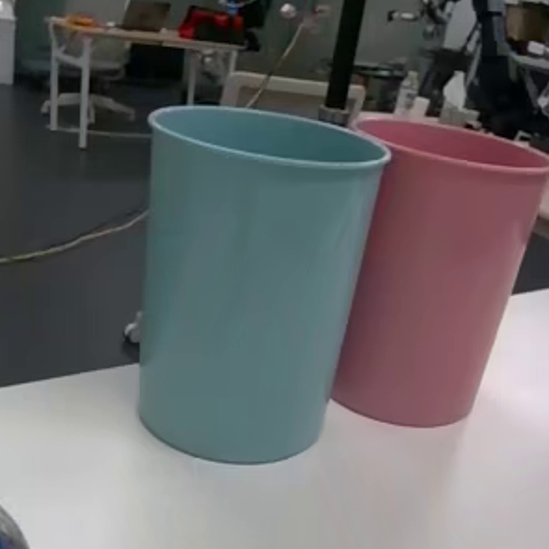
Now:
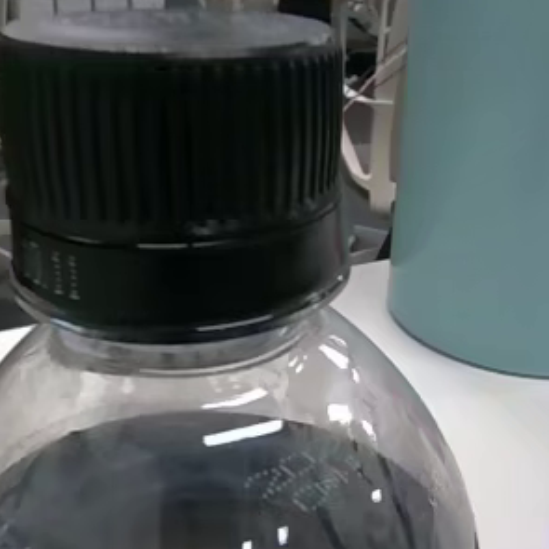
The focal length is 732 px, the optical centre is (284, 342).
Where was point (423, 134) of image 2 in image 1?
[151, 294]
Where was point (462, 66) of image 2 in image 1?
[170, 259]
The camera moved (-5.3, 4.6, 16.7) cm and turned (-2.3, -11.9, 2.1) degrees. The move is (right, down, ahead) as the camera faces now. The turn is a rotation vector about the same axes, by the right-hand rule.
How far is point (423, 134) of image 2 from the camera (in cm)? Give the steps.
In image 1: (151, 294)
Lens distortion: small
Without the rotation = (151, 294) rotated by (2.3, 11.9, -2.1) degrees = (302, 267)
Disparity in y = 267 − 134 = 133 px
Pixels from centre = 267 − 342 = -75 px
Depth = (focal length × move down − pixels from centre × move ahead) / disparity = (732 × 4.6 − (-75) × 16.7) / 133 = (3367.2 − (-1252.5)) / 133 = 4619.7 / 133 = 34.7 cm
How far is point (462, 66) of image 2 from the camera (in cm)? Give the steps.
In image 1: (170, 259)
Lens distortion: small
Without the rotation = (170, 259) rotated by (2.3, 11.9, -2.1) degrees = (319, 232)
Disparity in y = 232 − 66 = 166 px
Pixels from centre = 232 − 342 = -110 px
Depth = (focal length × move down − pixels from centre × move ahead) / disparity = (732 × 4.6 − (-110) × 16.7) / 166 = (3367.2 − (-1837)) / 166 = 5204.2 / 166 = 31.4 cm
